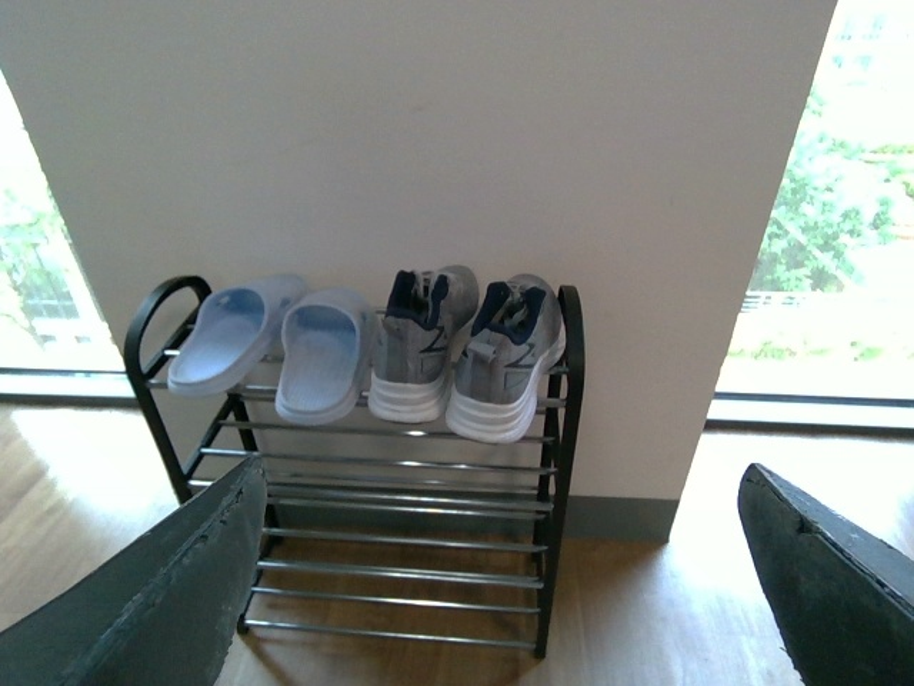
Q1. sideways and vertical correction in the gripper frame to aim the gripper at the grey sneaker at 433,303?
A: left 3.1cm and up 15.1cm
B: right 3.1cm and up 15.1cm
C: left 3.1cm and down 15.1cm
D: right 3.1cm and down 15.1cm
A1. C

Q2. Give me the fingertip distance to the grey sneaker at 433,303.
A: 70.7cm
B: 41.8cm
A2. B

